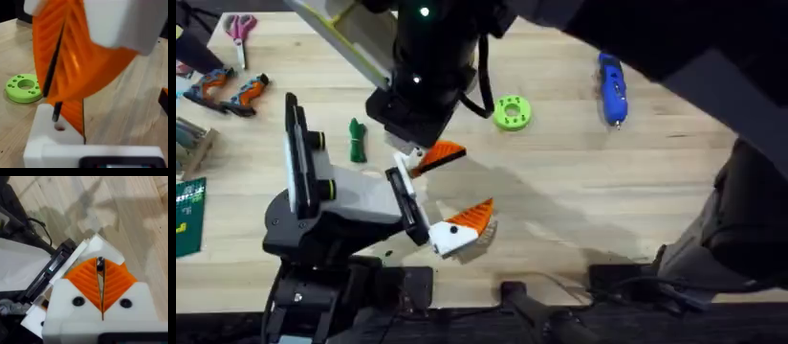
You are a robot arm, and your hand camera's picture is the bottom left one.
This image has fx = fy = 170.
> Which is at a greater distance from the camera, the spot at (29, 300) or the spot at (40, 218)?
The spot at (40, 218).
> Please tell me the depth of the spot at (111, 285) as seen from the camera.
16 cm.
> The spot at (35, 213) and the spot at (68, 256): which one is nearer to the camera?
The spot at (68, 256).
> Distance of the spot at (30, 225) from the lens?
41 cm.
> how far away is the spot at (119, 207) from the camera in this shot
37 cm.
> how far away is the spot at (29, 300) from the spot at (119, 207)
26 cm.
